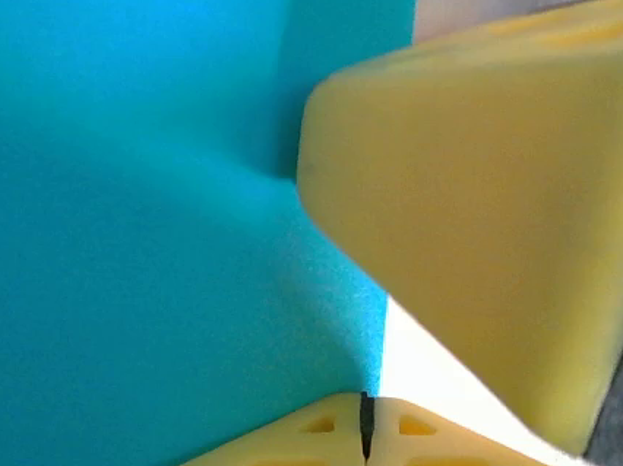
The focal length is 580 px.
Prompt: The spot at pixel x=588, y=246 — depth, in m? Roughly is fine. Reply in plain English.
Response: From the viewpoint of this photo, the spot at pixel x=588, y=246 is 0.04 m away.

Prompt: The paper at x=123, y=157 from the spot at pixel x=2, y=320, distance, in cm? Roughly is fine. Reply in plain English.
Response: The distance separating the paper at x=123, y=157 and the spot at pixel x=2, y=320 is roughly 2 cm.

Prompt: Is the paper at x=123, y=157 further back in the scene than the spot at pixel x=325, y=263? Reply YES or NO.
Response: NO.

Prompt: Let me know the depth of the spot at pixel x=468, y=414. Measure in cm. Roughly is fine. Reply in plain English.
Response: The spot at pixel x=468, y=414 appears at a camera distance of 13 cm.

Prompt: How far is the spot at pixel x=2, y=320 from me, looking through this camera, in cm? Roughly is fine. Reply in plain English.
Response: The z-distance from the camera to the spot at pixel x=2, y=320 is 5 cm.

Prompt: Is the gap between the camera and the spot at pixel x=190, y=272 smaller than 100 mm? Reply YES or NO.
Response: YES.

